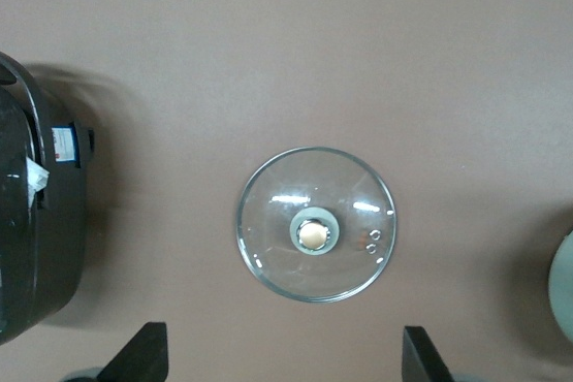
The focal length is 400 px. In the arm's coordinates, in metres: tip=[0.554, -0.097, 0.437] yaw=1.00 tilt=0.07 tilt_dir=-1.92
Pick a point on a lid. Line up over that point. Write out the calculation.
Lid: at (315, 217)
Spot straight below the gripper: (324, 210)
Offset right in the image ≈ -0.013 m
Offset up in the image ≈ -0.008 m
Image right, in the arm's axes = (cos(yaw), sin(yaw)) = (cos(1.00), sin(1.00)) = (0.540, 0.841)
Image up, in the arm's axes = (-sin(yaw), cos(yaw)) = (-0.841, 0.540)
Move = offset right × image right + offset up × image up = -0.013 × (0.540, 0.841) + (-0.008) × (-0.841, 0.540) = (0.000, -0.015) m
Target = tip + move = (0.554, -0.097) + (0.000, -0.015) = (0.554, -0.112) m
Length of the move = √(0.000² + (-0.015)²) = 0.015 m
Lined up to begin with (within 0.02 m)? 0.015 < 0.02, so yes
